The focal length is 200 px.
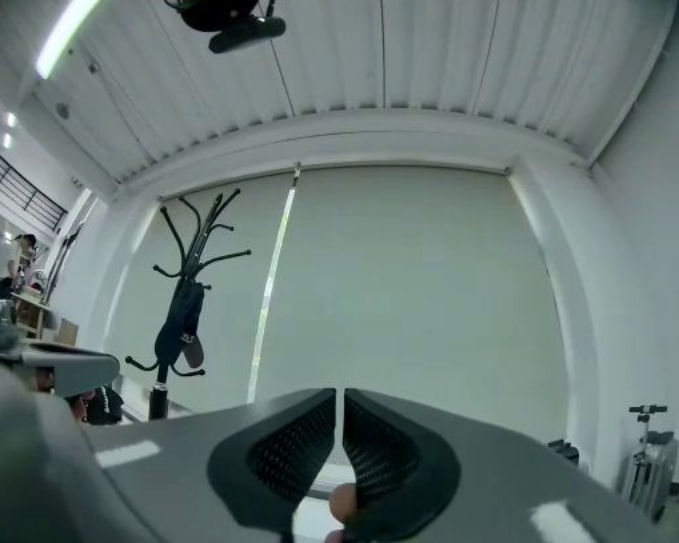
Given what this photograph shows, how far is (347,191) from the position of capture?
1.378m

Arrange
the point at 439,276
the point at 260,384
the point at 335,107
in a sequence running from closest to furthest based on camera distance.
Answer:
the point at 260,384, the point at 439,276, the point at 335,107

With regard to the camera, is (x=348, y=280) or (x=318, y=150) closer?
(x=348, y=280)

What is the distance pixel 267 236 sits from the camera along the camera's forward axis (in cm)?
130.7

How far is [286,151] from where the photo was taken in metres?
1.499

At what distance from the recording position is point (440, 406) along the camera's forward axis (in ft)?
2.428

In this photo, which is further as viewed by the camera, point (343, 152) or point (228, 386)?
point (343, 152)

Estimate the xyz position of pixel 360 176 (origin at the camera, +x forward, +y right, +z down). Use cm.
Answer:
(143.3, 15.7, -70.7)

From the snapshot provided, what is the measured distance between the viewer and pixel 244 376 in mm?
924

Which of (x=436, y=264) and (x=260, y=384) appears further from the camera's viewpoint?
(x=436, y=264)

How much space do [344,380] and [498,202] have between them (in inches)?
60.70

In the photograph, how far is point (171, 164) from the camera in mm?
1626

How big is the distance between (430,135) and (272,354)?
179.4 cm

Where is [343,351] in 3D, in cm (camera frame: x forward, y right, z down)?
(91.9, 1.9, 38.6)

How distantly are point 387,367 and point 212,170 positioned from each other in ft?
7.055

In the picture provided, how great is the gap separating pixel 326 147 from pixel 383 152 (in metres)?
0.439

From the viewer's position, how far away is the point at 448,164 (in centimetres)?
135.9

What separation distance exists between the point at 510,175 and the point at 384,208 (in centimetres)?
114.9

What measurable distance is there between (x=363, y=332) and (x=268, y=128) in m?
1.726

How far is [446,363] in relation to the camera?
82.3 cm

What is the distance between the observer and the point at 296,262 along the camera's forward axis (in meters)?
1.180

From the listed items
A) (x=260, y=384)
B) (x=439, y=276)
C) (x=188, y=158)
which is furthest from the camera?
(x=188, y=158)

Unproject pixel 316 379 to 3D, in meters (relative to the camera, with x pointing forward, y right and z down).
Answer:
(0.877, -0.110, 0.518)
